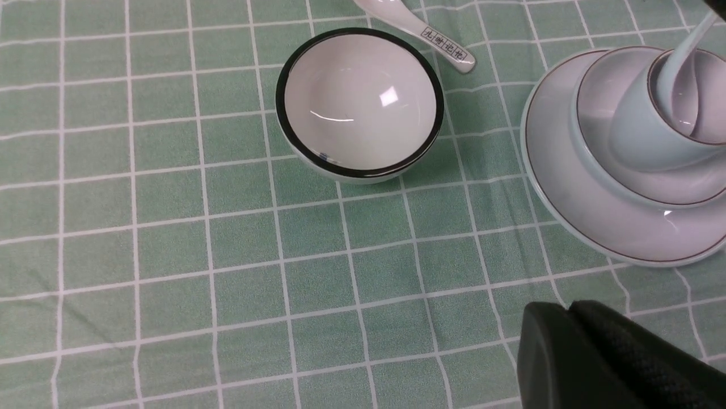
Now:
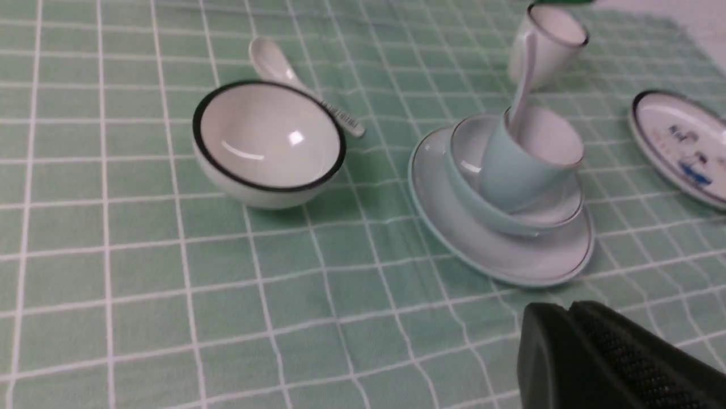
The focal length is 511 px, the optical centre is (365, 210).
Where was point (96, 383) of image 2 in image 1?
[203, 354]
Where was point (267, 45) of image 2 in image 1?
out of view
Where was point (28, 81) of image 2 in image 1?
[121, 32]
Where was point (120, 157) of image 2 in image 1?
[213, 115]
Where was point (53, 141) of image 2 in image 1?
[149, 100]
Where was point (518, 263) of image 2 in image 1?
[641, 234]
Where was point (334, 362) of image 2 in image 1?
[419, 340]
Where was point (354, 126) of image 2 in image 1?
[462, 59]
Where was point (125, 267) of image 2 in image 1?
[224, 237]
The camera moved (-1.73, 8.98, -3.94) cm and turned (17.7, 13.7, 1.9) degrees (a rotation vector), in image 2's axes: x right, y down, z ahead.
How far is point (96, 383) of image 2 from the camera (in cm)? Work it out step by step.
In image 1: (203, 354)
Lens distortion: small
With the camera's turn undone = (203, 354) rotated by (-17.7, -13.7, -1.9) degrees = (20, 592)
Parallax in y = 592 − 383 = 209 px
Pixels from centre = 592 − 210 = 382 px
Depth = (focal length × move down − pixels from centre × move ahead) / parallax = (511 × 8.98 − 382 × (-3.94)) / 209 = (4588.78 − (-1505.08)) / 209 = 6093.86 / 209 = 29.2 cm
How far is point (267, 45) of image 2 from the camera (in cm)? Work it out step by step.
In image 1: out of view, so can't triangulate
Depth ≈ 48.7 cm
